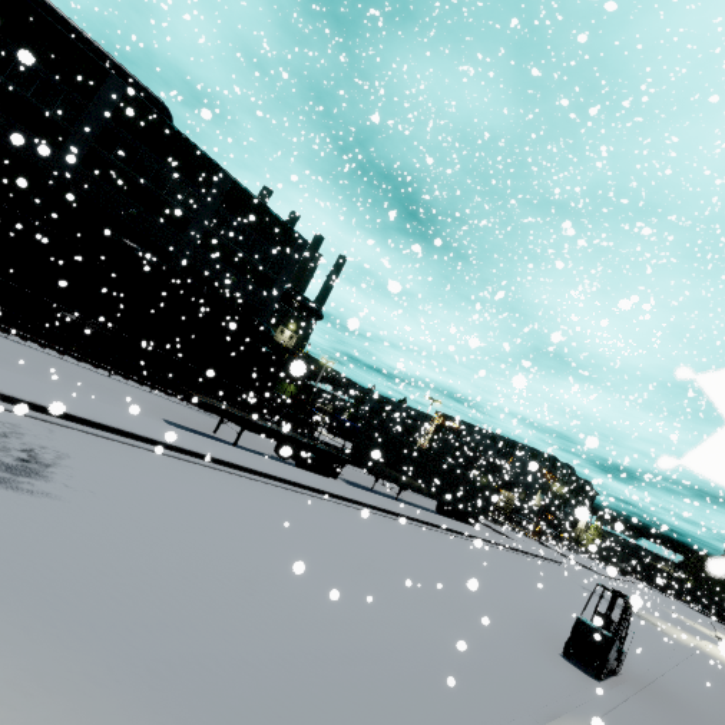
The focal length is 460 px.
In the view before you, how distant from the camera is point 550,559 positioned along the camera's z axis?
40.7 metres

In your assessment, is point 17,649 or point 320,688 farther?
point 320,688

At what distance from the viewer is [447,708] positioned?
6.96m

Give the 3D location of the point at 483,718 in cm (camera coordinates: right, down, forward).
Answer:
(190, 558, 716)

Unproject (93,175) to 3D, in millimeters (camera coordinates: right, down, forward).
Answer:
(-15991, -11123, 27622)

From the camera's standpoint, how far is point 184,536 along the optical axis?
337 inches

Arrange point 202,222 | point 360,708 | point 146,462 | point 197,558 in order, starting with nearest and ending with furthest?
1. point 360,708
2. point 197,558
3. point 146,462
4. point 202,222

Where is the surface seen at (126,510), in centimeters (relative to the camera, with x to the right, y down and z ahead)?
(-430, 271, 847)

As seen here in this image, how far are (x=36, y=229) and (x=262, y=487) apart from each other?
57.6 ft

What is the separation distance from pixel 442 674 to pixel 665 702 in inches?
339

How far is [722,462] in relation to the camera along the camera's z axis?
0.25 m

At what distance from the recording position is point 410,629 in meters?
9.35

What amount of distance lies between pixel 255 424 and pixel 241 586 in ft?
46.2

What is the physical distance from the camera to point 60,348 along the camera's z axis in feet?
74.8

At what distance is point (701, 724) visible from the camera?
38.4 ft

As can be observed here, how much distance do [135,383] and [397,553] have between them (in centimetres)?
1596

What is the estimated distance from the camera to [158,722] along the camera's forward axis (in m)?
4.22

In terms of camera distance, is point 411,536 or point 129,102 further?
point 129,102

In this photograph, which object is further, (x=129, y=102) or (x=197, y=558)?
(x=129, y=102)

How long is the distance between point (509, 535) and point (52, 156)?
4667 centimetres

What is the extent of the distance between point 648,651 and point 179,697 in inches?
916

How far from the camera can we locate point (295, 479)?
18153mm

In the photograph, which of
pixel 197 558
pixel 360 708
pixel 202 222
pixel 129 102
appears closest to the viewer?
pixel 360 708
